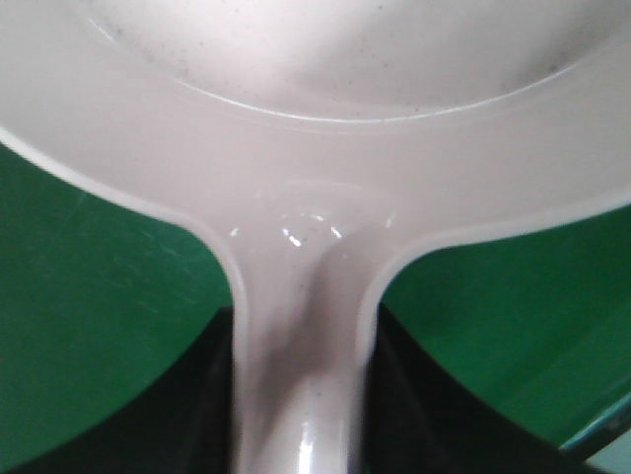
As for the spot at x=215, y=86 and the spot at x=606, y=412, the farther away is the spot at x=606, y=412.
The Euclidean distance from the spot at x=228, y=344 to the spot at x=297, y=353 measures 1.5 cm.
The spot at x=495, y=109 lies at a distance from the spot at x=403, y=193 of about 3.4 cm.
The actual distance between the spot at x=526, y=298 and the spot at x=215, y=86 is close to 13.6 cm.
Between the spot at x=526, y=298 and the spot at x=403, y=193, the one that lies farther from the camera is the spot at x=526, y=298.
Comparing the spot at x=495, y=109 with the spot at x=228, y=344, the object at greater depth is the spot at x=495, y=109.
